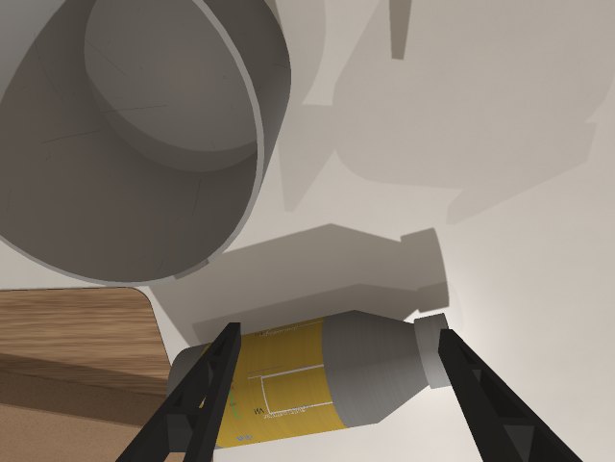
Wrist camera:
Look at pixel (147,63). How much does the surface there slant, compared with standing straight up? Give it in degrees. 90
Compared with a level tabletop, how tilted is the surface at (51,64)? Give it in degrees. 87
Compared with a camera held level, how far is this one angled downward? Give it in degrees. 61
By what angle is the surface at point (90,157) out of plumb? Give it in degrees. 3
